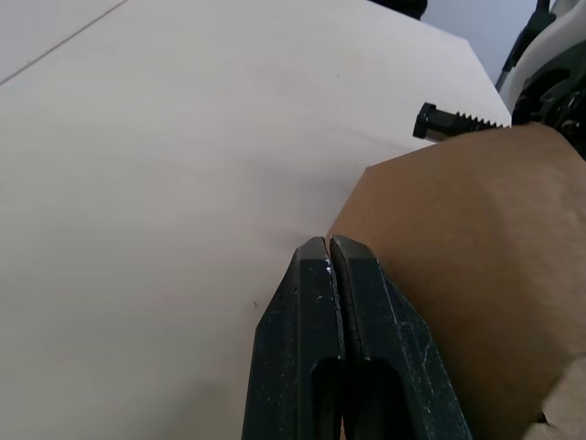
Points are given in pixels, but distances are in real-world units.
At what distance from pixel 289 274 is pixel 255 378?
0.94 inches

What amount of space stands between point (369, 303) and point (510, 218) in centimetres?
4.0

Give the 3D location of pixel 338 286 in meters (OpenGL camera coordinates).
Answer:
(0.009, -0.014, -0.073)

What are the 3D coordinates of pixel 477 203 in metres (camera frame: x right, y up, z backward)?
(0.043, 0.004, -0.084)

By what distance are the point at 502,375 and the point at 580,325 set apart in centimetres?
1.6

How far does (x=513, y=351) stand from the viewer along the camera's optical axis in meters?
0.07

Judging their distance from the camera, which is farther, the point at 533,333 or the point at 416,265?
the point at 416,265

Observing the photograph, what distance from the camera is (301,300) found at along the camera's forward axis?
2.58 inches

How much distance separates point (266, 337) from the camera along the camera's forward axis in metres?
0.06

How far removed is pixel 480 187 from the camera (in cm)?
8.6

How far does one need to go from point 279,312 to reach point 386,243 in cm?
4.4

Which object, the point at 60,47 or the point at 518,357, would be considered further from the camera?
the point at 60,47

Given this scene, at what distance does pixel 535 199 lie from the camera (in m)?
0.08

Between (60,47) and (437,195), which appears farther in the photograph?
(60,47)

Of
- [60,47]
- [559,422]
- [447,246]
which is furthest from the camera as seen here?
[60,47]

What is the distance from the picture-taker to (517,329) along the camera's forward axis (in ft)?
0.21

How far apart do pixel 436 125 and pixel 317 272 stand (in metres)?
0.11

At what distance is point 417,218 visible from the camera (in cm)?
9.2

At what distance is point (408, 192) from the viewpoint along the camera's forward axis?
0.10 m

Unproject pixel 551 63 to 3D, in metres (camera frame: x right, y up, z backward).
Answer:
(0.086, 0.052, -0.118)

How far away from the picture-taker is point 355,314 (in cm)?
6.2

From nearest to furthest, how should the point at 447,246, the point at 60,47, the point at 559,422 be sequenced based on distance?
the point at 559,422, the point at 447,246, the point at 60,47
